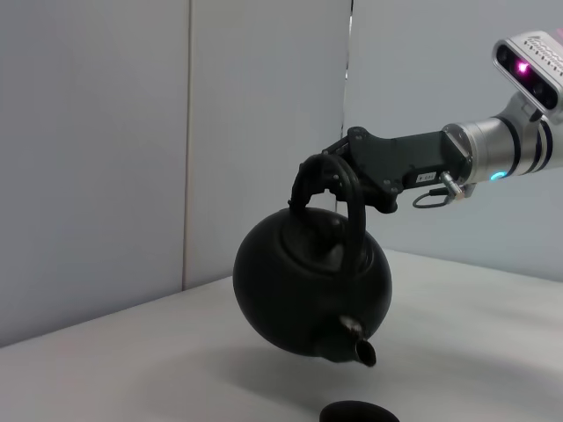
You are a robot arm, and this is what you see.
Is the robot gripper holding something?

Yes, by its handle.

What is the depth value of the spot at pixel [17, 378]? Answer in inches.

17.0 inches

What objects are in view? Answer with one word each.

Kettle, gripper, camera, cup, table, wall

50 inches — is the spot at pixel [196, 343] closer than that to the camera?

Yes

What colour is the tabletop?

The tabletop is white.

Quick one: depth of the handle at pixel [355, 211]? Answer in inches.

14.3 inches

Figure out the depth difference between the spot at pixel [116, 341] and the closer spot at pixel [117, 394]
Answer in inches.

3.8 inches

